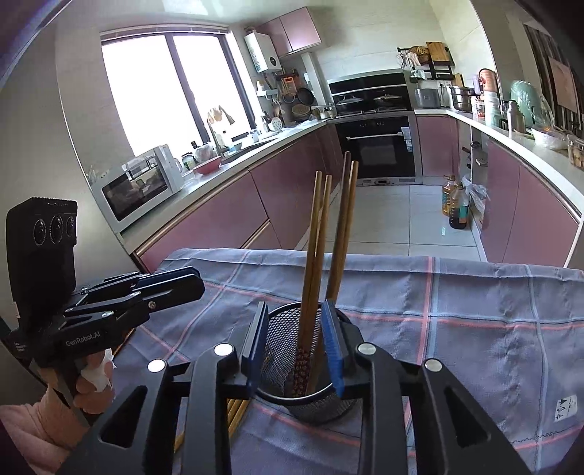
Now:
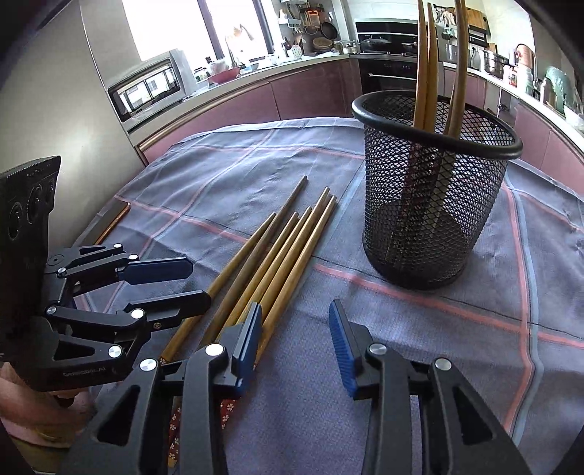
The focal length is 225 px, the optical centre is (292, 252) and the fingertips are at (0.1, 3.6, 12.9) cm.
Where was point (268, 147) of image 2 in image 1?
[234, 288]
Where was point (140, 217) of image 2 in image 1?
[144, 342]
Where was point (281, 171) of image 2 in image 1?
[240, 321]
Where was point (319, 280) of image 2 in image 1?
[254, 415]
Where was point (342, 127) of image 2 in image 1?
[290, 266]
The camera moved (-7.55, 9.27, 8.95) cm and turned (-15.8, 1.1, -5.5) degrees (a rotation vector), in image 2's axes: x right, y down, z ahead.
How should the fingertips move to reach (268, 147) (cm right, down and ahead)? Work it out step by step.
Match in image 1: (234, 288)
Lens distortion: too large to triangulate
Estimated depth ≈ 28.5 cm
Right of the camera ≈ -3.2 cm
Down from the camera ≈ -14.5 cm
From the fingertips = (right, down, depth) - fingertips = (-3.2, -14.5, 28.5) - (0.1, 3.6, 12.9) = (-3.3, -18.1, 15.6) cm
Between the fingers? no
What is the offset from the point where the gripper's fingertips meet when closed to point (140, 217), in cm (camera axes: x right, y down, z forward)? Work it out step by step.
Match in image 1: (144, 342)
Lens distortion: too large to triangulate
Estimated depth ≈ 25.7 cm
Right of the camera ≈ -21.1 cm
Down from the camera ≈ -4.9 cm
From the fingertips = (right, down, depth) - fingertips = (-21.1, -4.9, 25.7) - (0.1, 3.6, 12.9) = (-21.2, -8.5, 12.8) cm
Between the fingers? no
